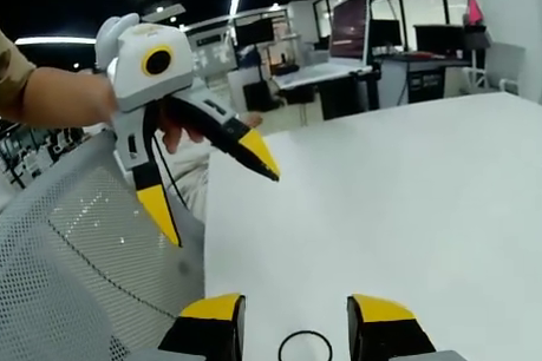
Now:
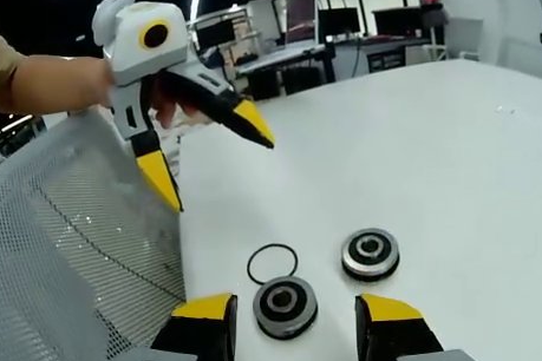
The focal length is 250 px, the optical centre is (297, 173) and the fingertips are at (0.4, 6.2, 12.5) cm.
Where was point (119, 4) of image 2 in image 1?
[122, 25]
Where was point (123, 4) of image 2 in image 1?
[126, 25]
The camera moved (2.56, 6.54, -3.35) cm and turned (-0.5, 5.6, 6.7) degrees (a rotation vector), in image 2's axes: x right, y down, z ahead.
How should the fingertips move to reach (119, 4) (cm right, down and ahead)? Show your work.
Same point in image 1: (122, 25)
Lens distortion: too large to triangulate
Estimated depth ≈ 14.0 cm
Right of the camera ≈ -15.7 cm
Down from the camera ≈ -15.1 cm
From the fingertips = (right, down, depth) − fingertips = (-15.7, -15.1, 14.0) − (0.4, 6.2, 12.5) = (-16.1, -21.3, 1.5) cm
Between the fingers? no
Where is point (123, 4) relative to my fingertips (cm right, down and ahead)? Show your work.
Same point in image 1: (126, 25)
Lens distortion: too large to triangulate
Estimated depth ≈ 14.4 cm
Right of the camera ≈ -15.6 cm
Down from the camera ≈ -15.3 cm
From the fingertips = (right, down, depth) − fingertips = (-15.6, -15.3, 14.4) − (0.4, 6.2, 12.5) = (-16.0, -21.5, 1.9) cm
Between the fingers? no
